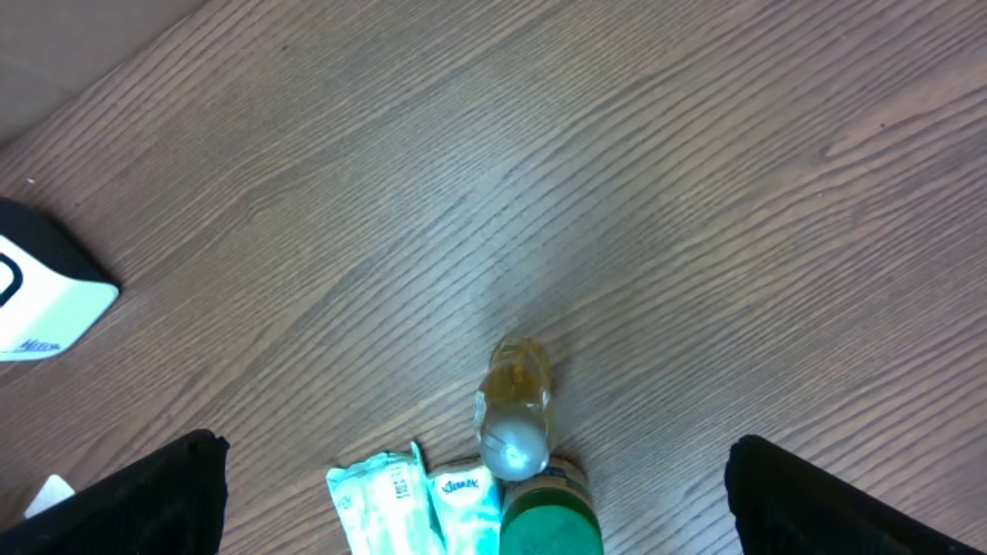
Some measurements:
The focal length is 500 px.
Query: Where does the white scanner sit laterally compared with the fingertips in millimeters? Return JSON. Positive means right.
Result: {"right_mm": -324}
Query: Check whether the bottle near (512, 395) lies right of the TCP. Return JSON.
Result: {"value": true}
